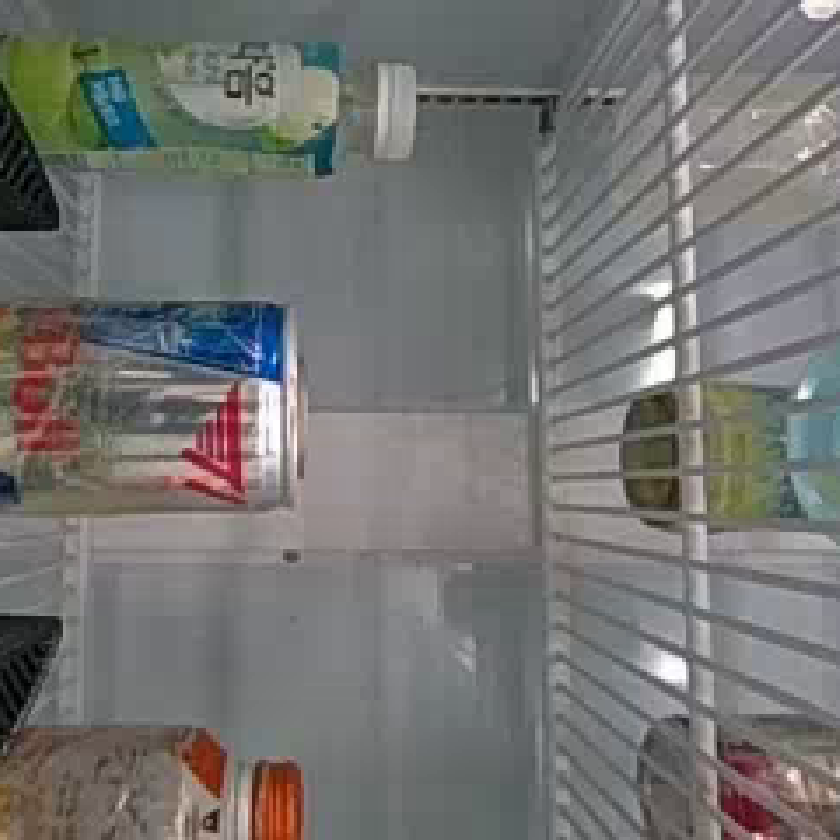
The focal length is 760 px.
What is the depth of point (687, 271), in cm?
29.2
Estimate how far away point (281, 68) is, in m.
0.311
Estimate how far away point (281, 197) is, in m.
0.479
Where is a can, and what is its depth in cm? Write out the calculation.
Location: (5, 407)
Edges: (0, 306), (0, 505)
Apparent size = 505 - 306 = 199 px
Actual size: about 4.7 cm
Distance from the camera = focal length * actual size / apparent size = 760 * 4.7 / 199 = 17.9 cm
